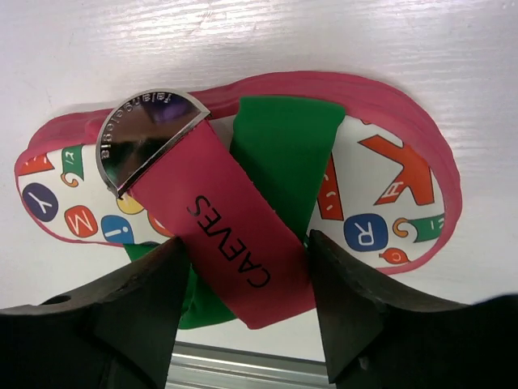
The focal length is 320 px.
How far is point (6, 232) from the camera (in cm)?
27.4
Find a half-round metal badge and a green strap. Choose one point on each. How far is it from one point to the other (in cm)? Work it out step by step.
Half-round metal badge: pixel (146, 134), depth ≈ 12.4 cm
Green strap: pixel (278, 154), depth ≈ 12.9 cm
Gap in the image plane ≈ 5.2 cm
Depth gap = 12.9 - 12.4 = 0.5 cm
Total distance = √(gap in the image plane² + depth gap²) = √(5.2² + 0.5²) = 5.2 cm
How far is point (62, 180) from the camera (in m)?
0.18
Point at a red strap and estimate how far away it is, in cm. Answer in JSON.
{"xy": [230, 224], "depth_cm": 12.6}
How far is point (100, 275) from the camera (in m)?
0.27
